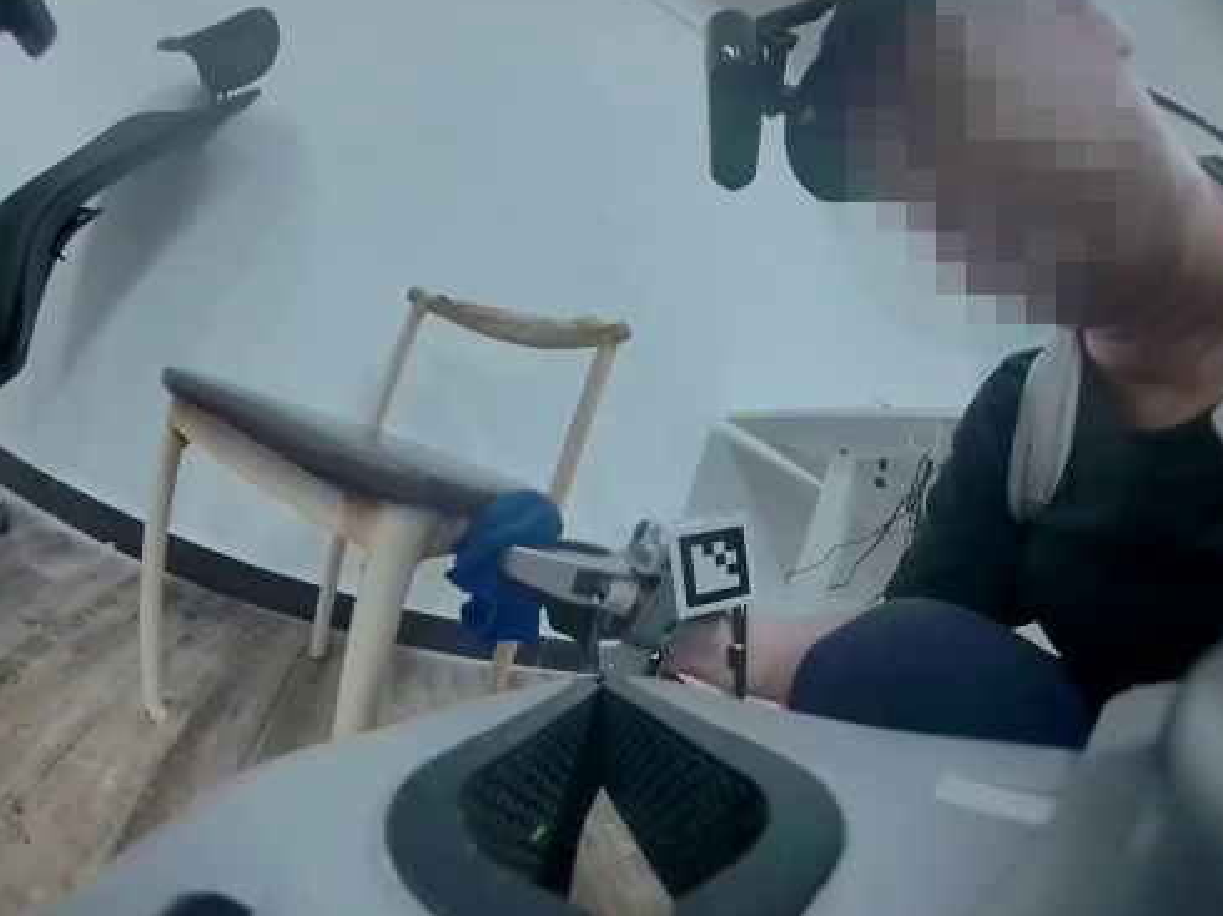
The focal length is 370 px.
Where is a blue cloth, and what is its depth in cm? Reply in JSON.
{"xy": [502, 607], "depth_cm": 27.5}
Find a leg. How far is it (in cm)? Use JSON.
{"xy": [395, 550], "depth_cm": 20.0}
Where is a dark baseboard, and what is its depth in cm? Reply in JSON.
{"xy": [303, 600], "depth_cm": 65.1}
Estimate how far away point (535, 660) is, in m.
0.87
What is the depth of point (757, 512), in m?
1.08
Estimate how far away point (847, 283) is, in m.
1.14
